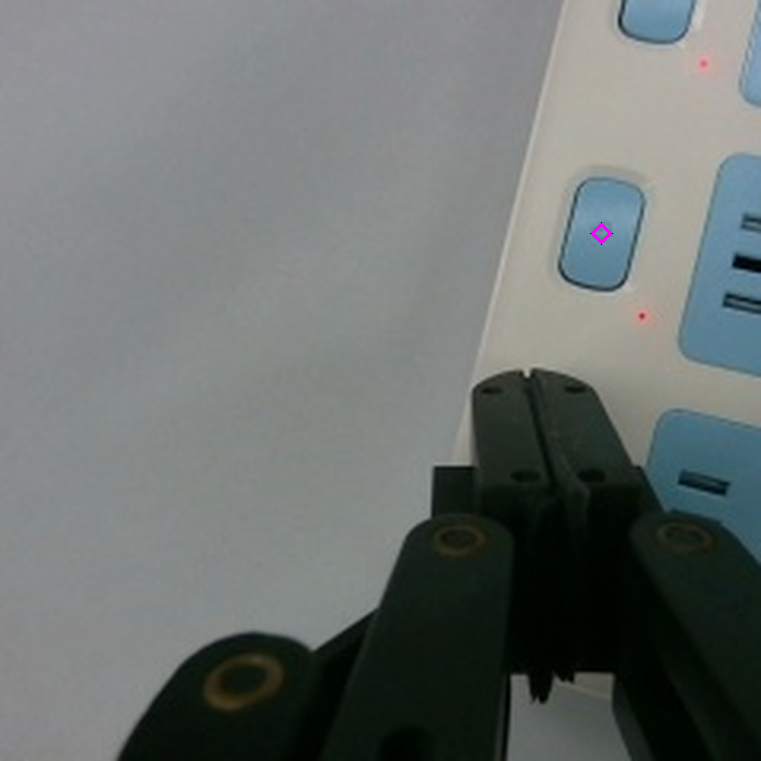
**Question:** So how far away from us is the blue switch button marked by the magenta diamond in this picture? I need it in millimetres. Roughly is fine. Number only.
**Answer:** 115

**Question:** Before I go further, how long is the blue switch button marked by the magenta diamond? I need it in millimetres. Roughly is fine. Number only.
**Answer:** 18

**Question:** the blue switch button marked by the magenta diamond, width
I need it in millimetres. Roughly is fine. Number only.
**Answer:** 10

